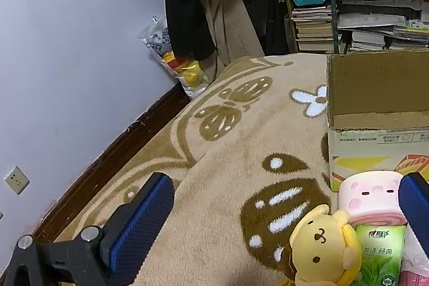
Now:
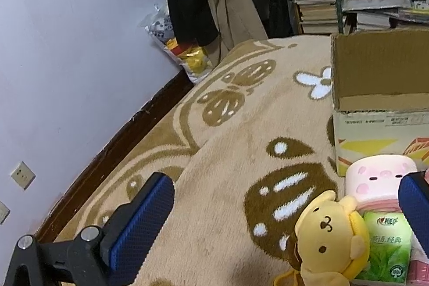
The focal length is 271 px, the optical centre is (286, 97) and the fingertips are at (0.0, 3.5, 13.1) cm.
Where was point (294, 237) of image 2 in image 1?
[288, 248]
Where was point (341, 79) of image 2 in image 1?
[335, 97]
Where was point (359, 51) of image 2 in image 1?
[353, 71]
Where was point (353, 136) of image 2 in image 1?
[347, 153]
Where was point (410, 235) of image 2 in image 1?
[401, 246]
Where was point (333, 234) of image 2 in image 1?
[326, 245]
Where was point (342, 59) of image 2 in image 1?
[337, 78]
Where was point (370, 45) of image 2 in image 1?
[365, 65]
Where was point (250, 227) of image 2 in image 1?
[245, 239]
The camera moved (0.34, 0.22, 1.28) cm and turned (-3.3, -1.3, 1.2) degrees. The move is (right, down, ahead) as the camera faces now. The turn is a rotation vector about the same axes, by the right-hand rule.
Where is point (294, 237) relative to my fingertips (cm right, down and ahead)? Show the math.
Same point in image 1: (288, 248)
Lens distortion: too large to triangulate
Estimated depth ≈ 24.5 cm
Right of the camera ≈ 0.8 cm
Down from the camera ≈ 14.0 cm
From the fingertips = (right, down, depth) - fingertips = (0.8, 14.0, 24.5) - (0.0, 3.5, 13.1) = (0.8, 10.5, 11.4) cm
Between the fingers? no
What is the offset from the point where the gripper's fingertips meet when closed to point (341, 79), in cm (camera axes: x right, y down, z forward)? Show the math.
Same point in image 1: (335, 97)
Lens distortion: small
With the camera's turn undone = (335, 97) rotated by (3.3, 1.3, -1.2) degrees = (341, 80)
Shift in y = 80 - 79 = 1 px, too small to triangulate
Estimated depth ≈ 38.1 cm
Right of the camera = (x - centre x) · depth / focal length = (341 - 286) · 38.1 / 271 = 7.7 cm
Down from the camera = (y - centre y) · depth / focal length = (79 - 97) · 38.1 / 271 = -2.5 cm
From the fingertips = (right, down, depth) - fingertips = (7.7, -2.5, 38.1) - (0.0, 3.5, 13.1) = (7.7, -6.0, 25.0) cm
Between the fingers? no
